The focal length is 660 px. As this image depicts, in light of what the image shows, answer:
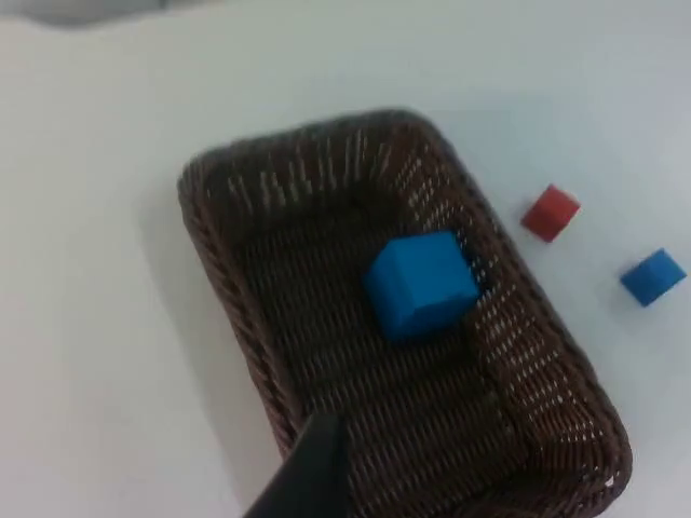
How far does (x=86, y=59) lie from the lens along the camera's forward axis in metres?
0.531

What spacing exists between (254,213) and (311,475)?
36.1cm

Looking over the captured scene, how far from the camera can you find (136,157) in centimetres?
49.7

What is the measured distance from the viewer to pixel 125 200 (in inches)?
18.78

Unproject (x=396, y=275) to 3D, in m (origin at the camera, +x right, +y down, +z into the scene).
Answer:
(0.030, 0.003, 0.419)

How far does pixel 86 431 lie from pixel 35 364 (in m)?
0.054

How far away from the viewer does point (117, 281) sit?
0.446m

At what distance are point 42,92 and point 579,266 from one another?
43.8 cm

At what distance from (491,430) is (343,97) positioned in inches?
11.98

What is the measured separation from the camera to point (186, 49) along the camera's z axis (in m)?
0.560

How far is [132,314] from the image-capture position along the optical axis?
0.436 meters

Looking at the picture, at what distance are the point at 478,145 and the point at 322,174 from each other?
0.172m

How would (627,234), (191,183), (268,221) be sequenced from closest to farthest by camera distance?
(191,183) < (268,221) < (627,234)

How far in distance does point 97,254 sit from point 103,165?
75 mm

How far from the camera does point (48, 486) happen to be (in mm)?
377

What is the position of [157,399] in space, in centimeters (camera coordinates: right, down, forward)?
(-11.9, 8.0, 41.2)

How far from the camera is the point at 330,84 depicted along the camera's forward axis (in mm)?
576

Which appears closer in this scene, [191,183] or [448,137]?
[191,183]

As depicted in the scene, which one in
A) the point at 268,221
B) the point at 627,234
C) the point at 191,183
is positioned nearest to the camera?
the point at 191,183

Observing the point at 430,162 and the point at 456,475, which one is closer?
the point at 456,475

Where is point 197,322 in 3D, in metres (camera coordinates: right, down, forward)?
(-0.102, 0.034, 0.443)

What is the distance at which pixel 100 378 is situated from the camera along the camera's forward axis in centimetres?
41.2

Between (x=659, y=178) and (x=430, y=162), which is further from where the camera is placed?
(x=659, y=178)
